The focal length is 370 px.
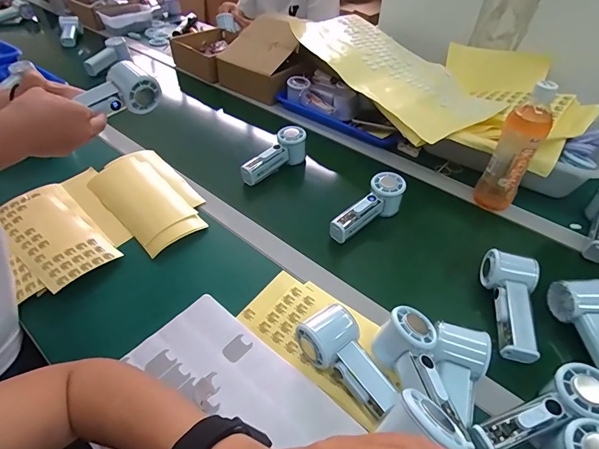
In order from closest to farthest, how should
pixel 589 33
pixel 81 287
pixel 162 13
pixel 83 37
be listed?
pixel 81 287 → pixel 589 33 → pixel 83 37 → pixel 162 13

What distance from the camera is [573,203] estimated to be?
674 mm

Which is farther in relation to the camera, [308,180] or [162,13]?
[162,13]

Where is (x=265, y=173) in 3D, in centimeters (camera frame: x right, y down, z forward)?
(-6.5, -9.8, 70.7)

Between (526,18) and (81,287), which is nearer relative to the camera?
(81,287)

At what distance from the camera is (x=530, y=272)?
1.660ft

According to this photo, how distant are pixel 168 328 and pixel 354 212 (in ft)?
1.069

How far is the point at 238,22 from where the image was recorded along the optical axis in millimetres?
1181

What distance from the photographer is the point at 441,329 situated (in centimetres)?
43.3

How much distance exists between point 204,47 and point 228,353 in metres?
0.962

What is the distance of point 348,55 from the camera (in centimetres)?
84.1

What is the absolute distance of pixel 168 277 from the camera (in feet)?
1.945

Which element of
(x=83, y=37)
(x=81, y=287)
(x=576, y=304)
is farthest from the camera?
(x=83, y=37)

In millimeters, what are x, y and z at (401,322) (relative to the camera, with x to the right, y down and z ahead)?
(115, 111, 416)

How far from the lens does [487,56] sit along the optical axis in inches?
31.86

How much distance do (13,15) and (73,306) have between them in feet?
4.375

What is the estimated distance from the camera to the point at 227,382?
0.416 m

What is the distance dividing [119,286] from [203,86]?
2.340 feet

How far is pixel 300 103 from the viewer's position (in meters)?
0.862

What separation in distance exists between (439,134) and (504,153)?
0.116 m

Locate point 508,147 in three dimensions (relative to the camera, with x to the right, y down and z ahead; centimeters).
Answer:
(32.8, -12.1, 57.6)

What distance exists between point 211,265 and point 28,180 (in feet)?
1.146

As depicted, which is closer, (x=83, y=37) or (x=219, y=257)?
(x=219, y=257)
